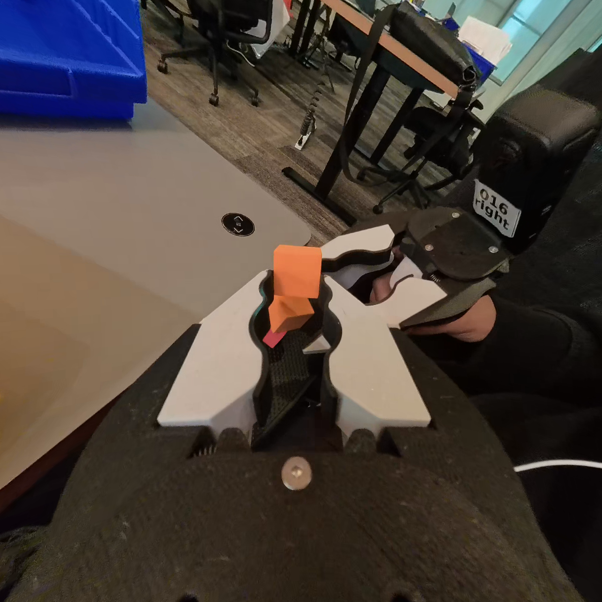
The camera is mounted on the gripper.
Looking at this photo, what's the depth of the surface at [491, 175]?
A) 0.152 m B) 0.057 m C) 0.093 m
A)
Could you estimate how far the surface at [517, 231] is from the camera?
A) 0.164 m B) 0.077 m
A)
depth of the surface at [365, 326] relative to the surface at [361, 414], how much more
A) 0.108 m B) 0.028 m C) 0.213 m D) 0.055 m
B)
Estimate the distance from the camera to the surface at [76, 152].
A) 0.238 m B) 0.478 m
A)
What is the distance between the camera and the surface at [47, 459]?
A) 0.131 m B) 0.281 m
A)
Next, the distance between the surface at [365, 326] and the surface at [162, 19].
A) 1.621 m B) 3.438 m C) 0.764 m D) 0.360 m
B)
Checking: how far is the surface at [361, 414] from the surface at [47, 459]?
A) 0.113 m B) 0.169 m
B)
